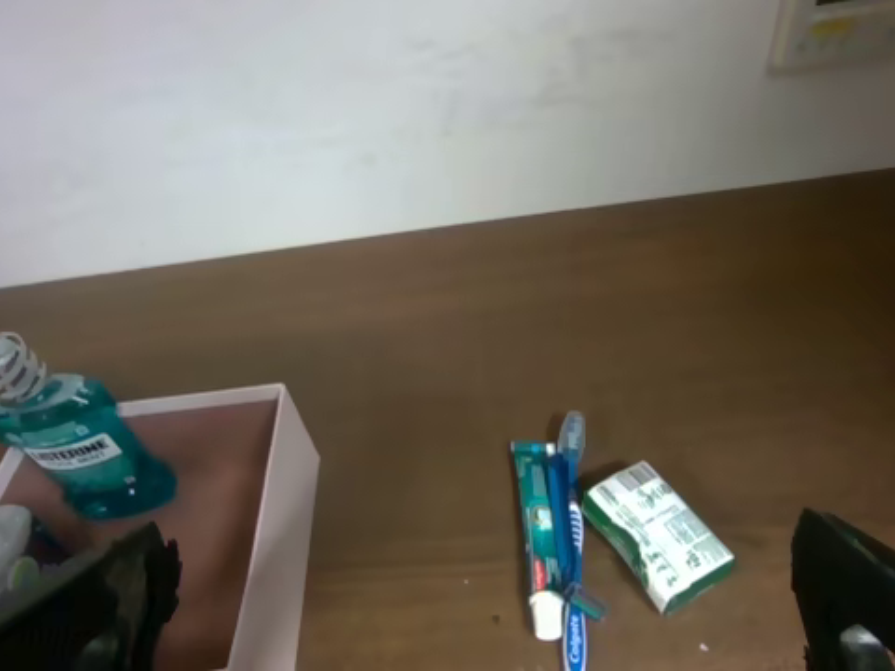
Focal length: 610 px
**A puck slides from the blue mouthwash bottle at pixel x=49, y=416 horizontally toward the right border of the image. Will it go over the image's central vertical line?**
yes

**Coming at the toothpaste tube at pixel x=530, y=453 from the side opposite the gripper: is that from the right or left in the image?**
right

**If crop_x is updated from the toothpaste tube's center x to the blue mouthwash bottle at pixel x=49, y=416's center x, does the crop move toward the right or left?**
left

